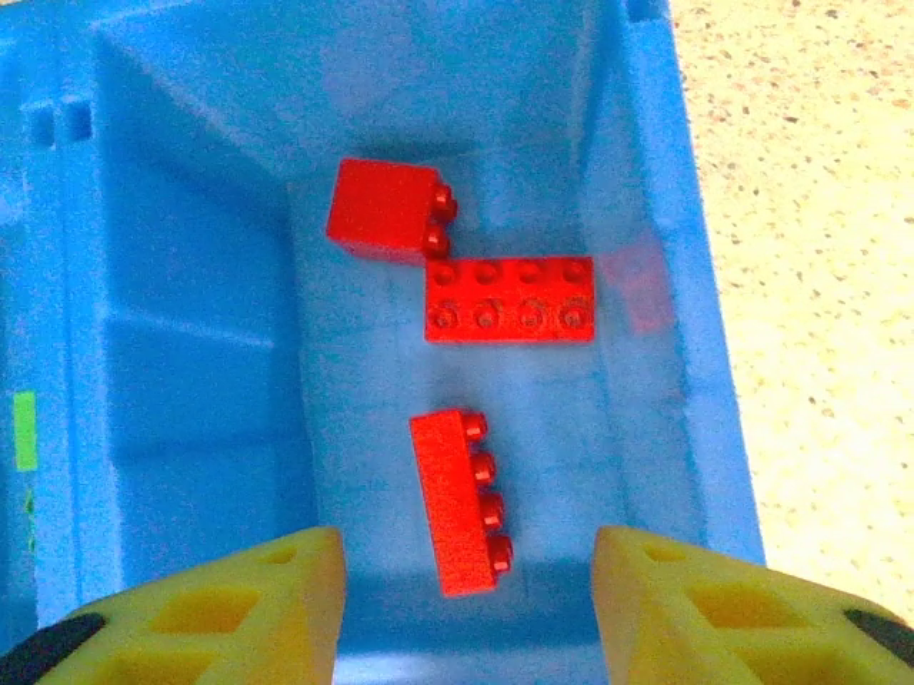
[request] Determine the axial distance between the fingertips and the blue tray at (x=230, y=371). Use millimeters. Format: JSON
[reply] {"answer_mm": 98}
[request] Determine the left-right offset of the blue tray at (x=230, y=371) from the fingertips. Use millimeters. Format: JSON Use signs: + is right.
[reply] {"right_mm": -79}
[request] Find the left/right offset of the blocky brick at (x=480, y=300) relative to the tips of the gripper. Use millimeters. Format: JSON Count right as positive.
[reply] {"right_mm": 6}
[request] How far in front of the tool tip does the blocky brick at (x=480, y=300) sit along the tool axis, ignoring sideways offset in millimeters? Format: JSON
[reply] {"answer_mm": 130}
